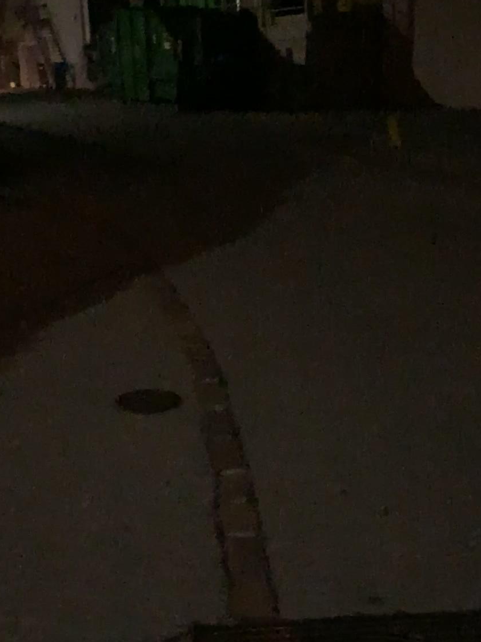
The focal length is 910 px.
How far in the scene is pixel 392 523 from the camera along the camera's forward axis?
9.30ft

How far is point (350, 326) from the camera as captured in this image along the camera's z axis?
15.4 feet

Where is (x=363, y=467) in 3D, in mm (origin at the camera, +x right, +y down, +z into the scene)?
(426, 511, 3197)

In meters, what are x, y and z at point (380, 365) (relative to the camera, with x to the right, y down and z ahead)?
(0.63, 0.20, 4.15)

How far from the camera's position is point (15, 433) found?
347 centimetres

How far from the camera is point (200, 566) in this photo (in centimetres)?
263

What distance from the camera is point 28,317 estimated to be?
4.89 meters

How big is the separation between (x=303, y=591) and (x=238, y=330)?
2280 mm

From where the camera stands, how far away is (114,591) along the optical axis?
249cm

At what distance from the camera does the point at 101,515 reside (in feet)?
9.49

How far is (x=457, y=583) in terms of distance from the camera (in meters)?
2.53

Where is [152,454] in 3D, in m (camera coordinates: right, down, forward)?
(-0.32, 0.48, 3.32)

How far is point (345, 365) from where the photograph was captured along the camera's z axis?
4160 mm
